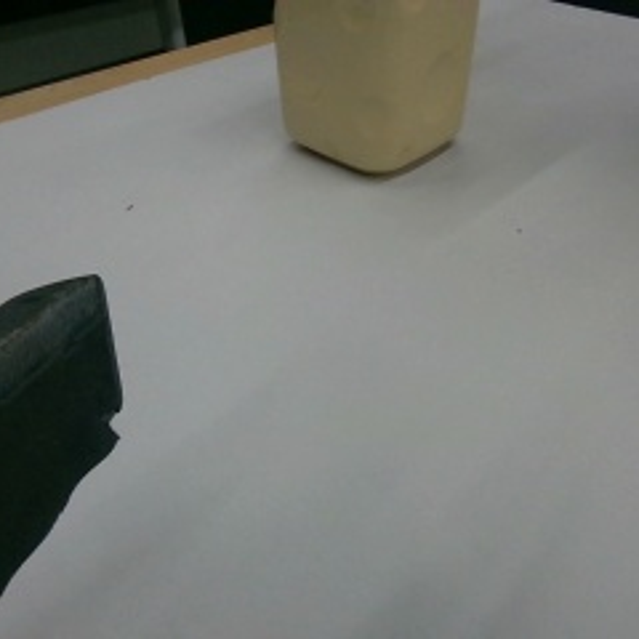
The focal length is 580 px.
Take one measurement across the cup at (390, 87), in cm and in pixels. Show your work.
Real size: about 9.7 cm
Edges: (280, 87), (467, 87)
Size in pixels = 467 - 280 = 187 px
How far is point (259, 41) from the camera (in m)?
0.523
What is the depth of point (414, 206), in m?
0.285
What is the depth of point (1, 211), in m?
0.275
